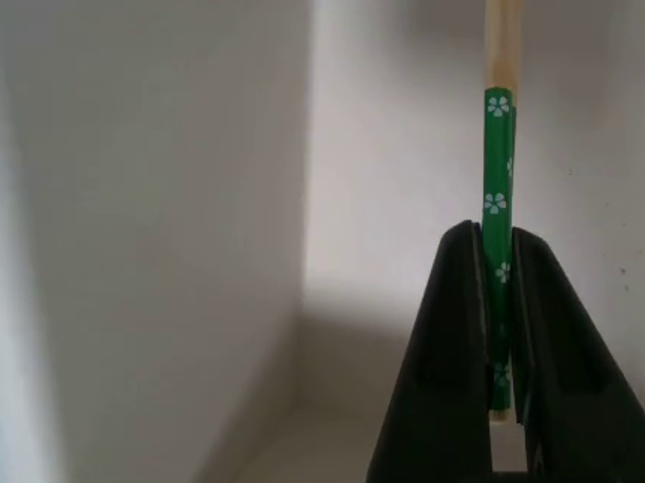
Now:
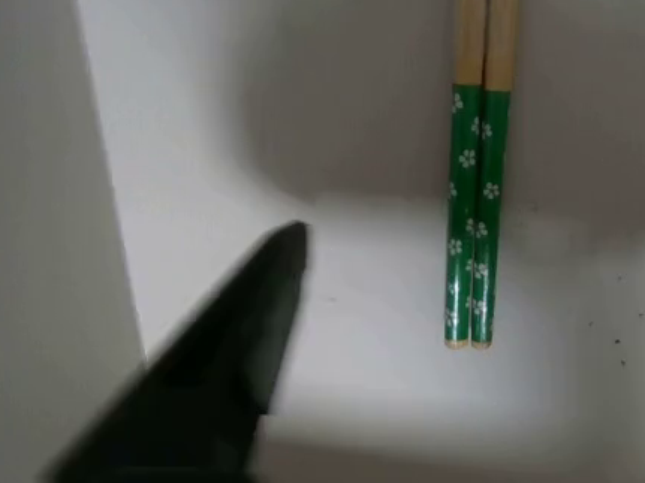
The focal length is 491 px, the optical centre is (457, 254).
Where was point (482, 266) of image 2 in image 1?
moved
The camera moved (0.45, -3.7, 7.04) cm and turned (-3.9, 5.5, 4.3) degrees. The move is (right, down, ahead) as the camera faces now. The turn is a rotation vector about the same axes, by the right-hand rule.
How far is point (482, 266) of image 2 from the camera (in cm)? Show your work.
In image 1: it moved, so can't triangulate
Depth by eye ≈ 14.2 cm
